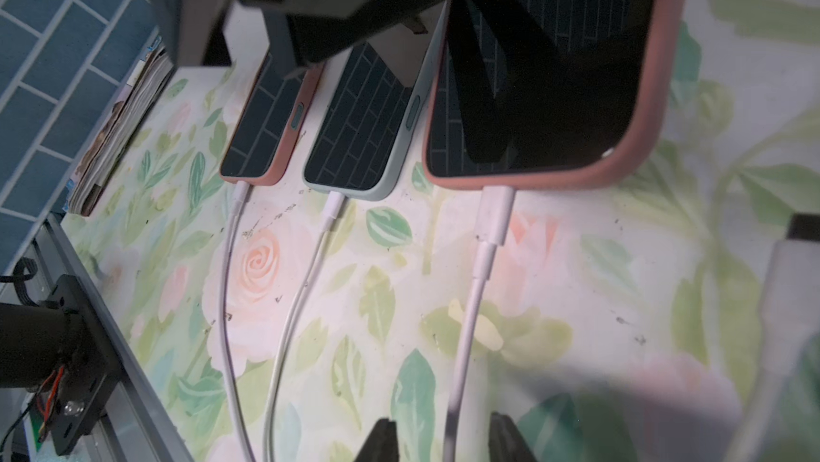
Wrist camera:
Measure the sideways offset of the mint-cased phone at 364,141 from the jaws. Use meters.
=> 0.044 meters left
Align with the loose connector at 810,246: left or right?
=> Right
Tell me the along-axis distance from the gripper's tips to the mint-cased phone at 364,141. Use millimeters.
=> Approx. 139 millimeters
